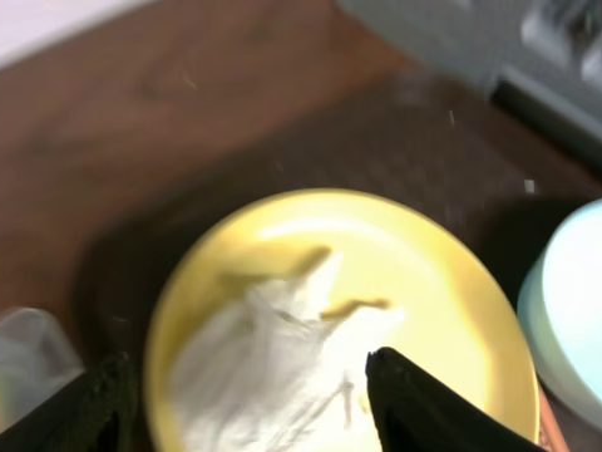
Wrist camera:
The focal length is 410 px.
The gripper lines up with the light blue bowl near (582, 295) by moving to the right.
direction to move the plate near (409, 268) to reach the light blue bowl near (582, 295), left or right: right
